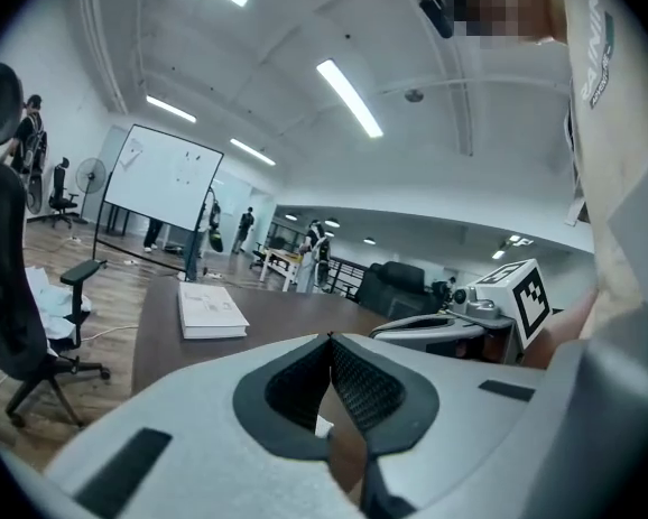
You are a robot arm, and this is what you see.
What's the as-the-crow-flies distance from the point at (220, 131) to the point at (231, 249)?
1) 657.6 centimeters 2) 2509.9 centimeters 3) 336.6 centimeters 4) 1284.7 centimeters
3
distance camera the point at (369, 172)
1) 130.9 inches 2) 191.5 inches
1
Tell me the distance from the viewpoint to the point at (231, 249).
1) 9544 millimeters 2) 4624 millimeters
2
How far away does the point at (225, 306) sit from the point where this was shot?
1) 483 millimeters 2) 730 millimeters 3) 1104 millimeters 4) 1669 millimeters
1
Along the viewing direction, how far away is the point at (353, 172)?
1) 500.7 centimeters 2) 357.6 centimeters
2
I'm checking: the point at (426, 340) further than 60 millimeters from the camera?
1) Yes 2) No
1
